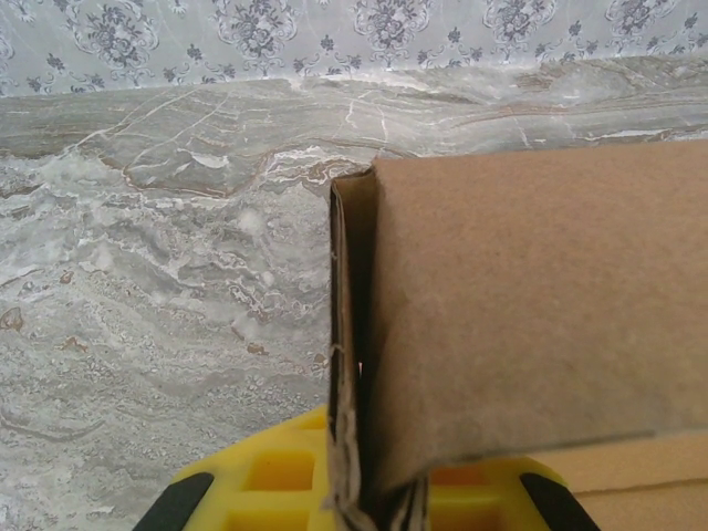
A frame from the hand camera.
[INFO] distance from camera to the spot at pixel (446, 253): 2.9 in.
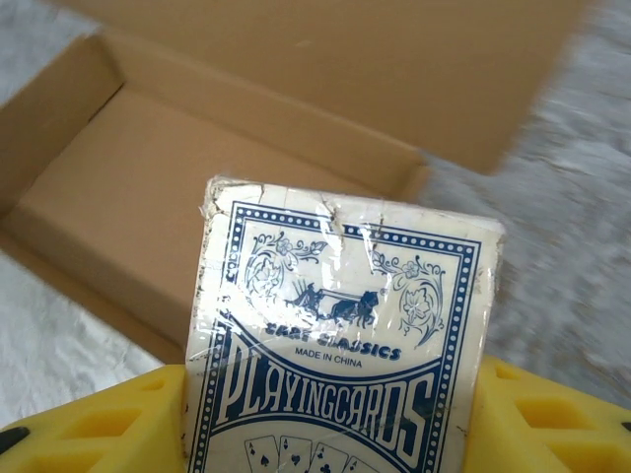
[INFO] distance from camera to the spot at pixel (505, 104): 6.4 in.
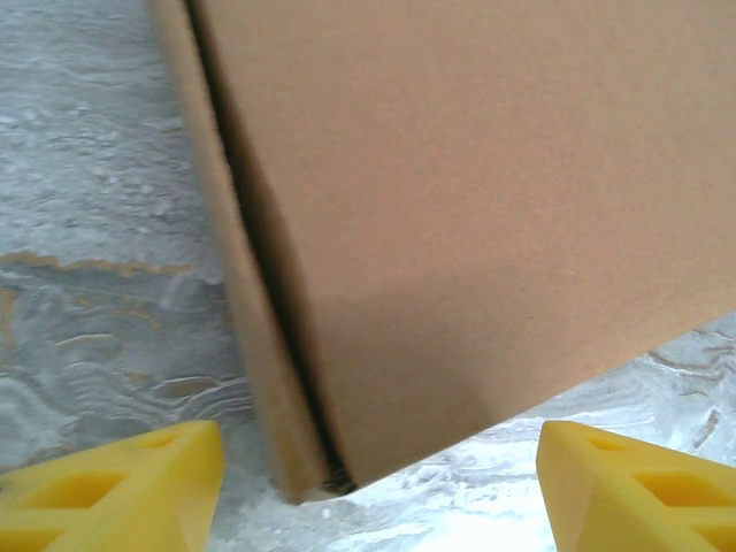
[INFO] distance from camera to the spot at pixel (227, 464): 5.2 in.
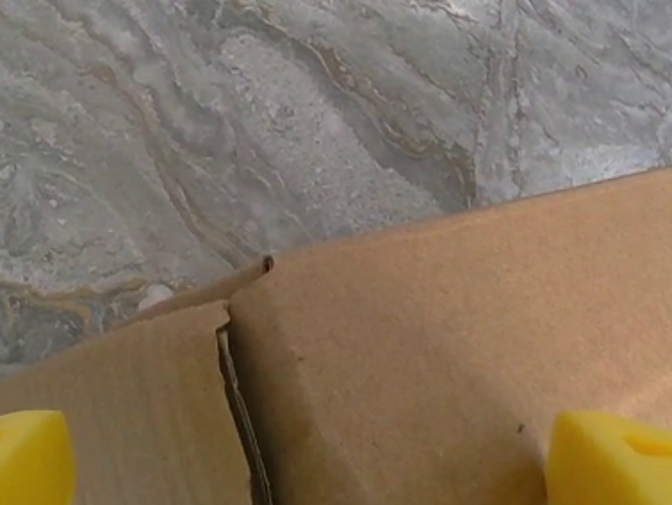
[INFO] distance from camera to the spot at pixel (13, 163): 8.9 in.
